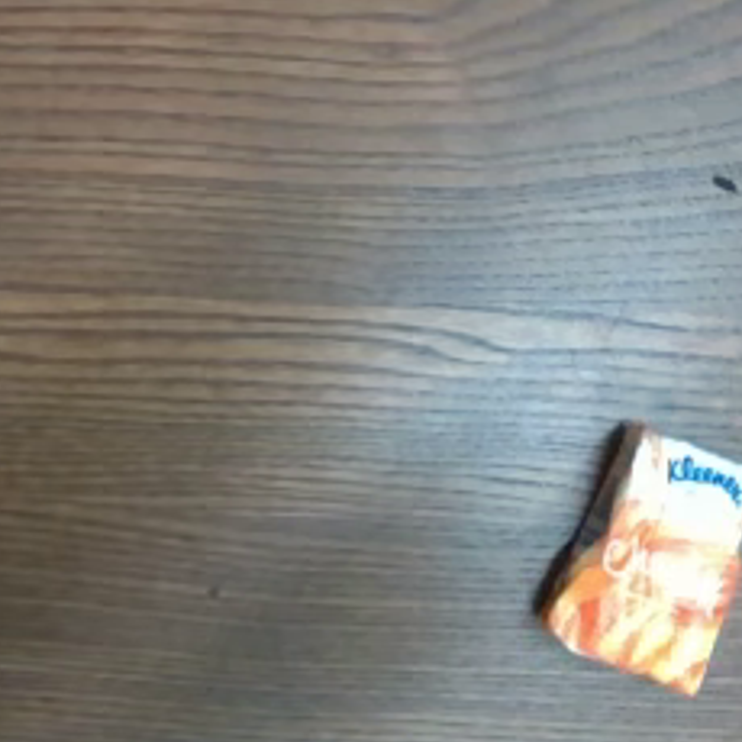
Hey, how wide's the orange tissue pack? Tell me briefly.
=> About 51 millimetres across.
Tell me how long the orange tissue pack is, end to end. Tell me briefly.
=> around 73 millimetres
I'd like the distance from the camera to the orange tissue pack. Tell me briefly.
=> Around 325 millimetres.
